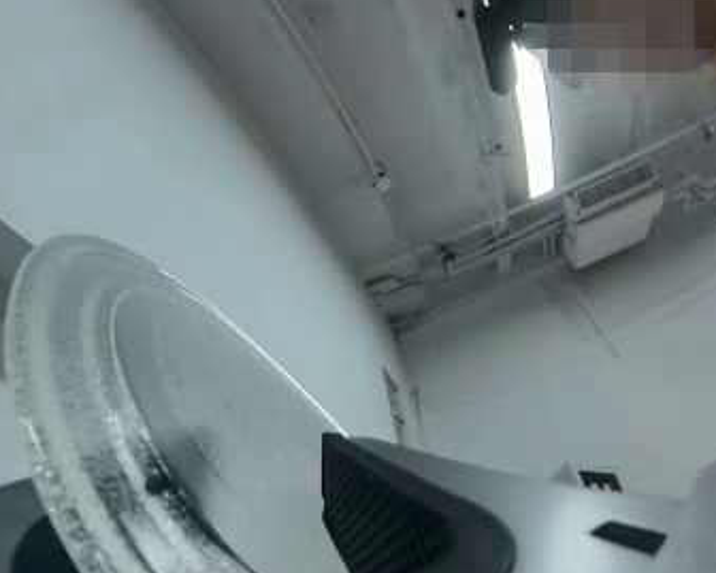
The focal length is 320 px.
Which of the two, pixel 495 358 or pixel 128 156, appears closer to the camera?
pixel 128 156

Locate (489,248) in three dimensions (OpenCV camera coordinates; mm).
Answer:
(1223, -348, 3058)

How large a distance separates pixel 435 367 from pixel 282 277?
92.30 inches

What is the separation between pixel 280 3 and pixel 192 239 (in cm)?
159.8

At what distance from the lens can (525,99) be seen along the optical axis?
5.809ft

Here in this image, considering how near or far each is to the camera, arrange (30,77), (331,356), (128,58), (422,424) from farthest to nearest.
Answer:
1. (422,424)
2. (331,356)
3. (128,58)
4. (30,77)

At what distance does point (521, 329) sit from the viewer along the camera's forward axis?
3.061m

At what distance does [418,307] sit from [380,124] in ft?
6.052

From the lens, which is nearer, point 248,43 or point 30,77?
point 30,77

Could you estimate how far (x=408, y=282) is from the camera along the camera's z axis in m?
2.995

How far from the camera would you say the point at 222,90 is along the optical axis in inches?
56.64

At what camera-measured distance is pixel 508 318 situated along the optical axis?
10.413ft

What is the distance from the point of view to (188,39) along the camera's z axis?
4.178 feet

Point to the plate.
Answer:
(160, 448)

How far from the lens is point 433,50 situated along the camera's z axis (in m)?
1.812

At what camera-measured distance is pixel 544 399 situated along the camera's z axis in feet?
8.566

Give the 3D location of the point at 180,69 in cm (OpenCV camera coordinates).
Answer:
(-68.2, -93.0, 104.5)

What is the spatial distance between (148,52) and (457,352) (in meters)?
3.223
